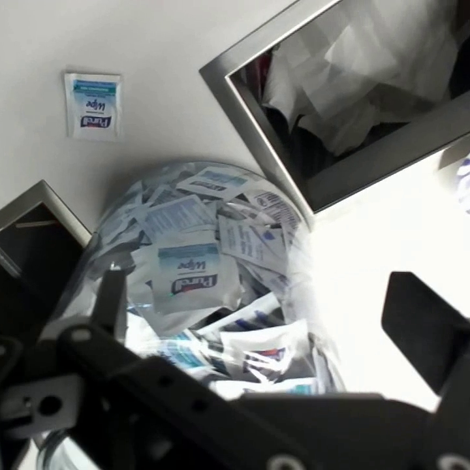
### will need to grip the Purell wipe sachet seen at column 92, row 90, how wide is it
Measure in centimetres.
Best guess: 4.9 centimetres.

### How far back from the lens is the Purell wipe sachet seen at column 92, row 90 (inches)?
That's 16.3 inches.

